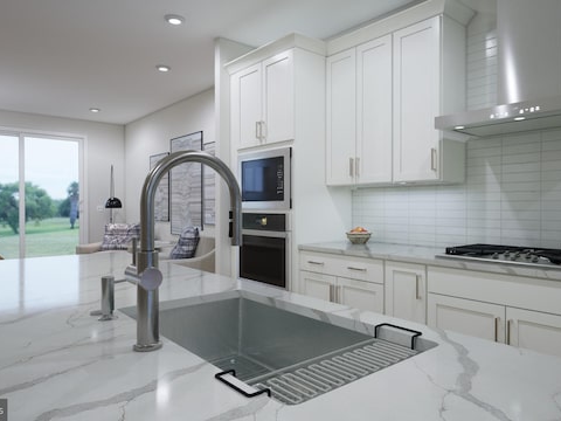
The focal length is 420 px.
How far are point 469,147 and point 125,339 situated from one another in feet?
8.08

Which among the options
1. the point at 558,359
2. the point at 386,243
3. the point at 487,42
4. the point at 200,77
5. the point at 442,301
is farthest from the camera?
the point at 200,77

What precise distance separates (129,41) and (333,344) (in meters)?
3.54

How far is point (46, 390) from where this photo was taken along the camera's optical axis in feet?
2.41

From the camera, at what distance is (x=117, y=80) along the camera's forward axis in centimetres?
492

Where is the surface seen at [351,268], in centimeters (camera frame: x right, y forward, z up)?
(47, 276, -38)

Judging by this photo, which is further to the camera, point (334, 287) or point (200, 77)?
point (200, 77)

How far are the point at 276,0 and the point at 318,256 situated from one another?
1.82 meters

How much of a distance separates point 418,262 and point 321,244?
915 mm

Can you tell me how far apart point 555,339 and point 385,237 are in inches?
62.2

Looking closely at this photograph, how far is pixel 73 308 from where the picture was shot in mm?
1291

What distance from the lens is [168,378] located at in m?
0.76

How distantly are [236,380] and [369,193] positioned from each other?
2796mm

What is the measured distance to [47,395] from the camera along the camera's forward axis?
71 cm

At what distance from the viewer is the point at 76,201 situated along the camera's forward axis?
7.10 meters

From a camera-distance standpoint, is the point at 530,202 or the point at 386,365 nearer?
the point at 386,365

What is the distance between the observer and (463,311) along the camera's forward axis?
2119 millimetres

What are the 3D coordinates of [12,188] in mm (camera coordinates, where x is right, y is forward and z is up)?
(-3936, 6573, 318)

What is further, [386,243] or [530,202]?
[386,243]

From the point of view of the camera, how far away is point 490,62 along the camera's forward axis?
103 inches

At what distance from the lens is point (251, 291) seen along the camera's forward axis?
149 centimetres

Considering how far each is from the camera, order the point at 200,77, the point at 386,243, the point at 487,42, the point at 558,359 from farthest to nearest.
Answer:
the point at 200,77 → the point at 386,243 → the point at 487,42 → the point at 558,359

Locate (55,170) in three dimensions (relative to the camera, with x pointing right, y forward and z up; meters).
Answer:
(-3.52, 6.96, 0.63)
